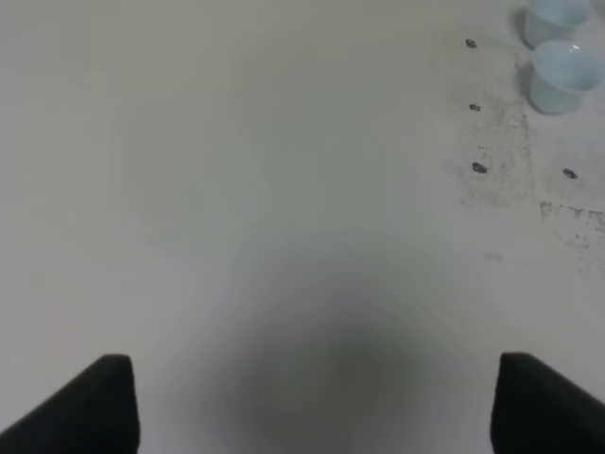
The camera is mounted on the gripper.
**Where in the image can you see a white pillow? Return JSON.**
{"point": null}

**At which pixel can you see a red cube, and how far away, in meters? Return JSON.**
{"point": null, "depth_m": null}

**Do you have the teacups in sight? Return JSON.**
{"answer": true}

